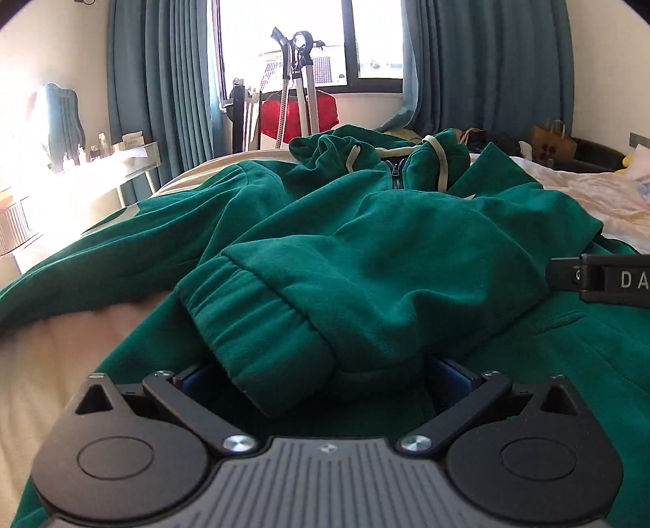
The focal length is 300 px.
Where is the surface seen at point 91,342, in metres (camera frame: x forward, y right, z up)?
(0.177, -0.185, -0.051)

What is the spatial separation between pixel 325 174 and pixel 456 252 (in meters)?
0.332

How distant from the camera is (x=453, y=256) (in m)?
0.148

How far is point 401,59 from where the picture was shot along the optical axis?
1.495 meters

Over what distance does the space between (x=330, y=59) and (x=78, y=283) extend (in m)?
1.927

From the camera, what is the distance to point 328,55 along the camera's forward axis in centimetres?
152.9

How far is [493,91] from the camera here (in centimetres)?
140.2

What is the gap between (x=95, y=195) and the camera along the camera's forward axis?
107.8 cm

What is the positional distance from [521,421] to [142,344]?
160mm

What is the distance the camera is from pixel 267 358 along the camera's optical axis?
0.346 feet

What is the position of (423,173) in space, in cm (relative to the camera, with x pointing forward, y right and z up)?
(36.9, 12.2, 13.6)

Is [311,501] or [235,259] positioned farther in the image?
[235,259]

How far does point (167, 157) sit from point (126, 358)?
1916 mm

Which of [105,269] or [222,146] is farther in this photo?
[222,146]

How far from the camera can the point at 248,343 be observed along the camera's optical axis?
0.109 metres

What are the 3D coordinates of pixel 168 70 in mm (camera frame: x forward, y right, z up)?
(1342, -992, 1273)

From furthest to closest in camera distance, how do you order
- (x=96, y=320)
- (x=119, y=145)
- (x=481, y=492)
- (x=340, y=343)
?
(x=119, y=145), (x=96, y=320), (x=340, y=343), (x=481, y=492)

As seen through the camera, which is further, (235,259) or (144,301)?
(144,301)

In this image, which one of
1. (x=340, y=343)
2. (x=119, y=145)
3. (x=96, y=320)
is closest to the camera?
(x=340, y=343)

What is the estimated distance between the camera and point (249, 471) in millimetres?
51

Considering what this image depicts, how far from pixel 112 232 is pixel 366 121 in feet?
5.670

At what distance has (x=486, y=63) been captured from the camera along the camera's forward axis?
1.320m

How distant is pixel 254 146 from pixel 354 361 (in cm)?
122.7
